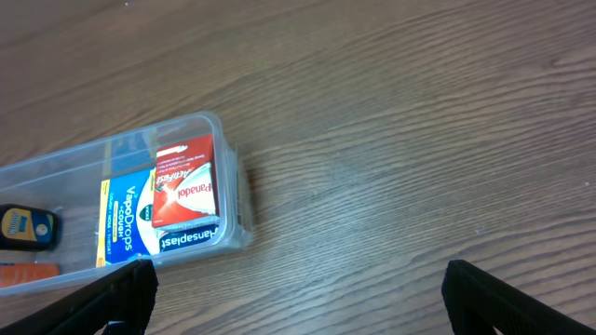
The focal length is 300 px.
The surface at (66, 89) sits 492 mm from the camera.
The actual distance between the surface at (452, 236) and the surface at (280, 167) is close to 199 mm.
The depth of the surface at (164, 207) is 296 mm.
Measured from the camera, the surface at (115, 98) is 463 mm away.
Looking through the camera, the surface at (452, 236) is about 302 mm away.
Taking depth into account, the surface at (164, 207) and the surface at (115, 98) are 268 mm apart.
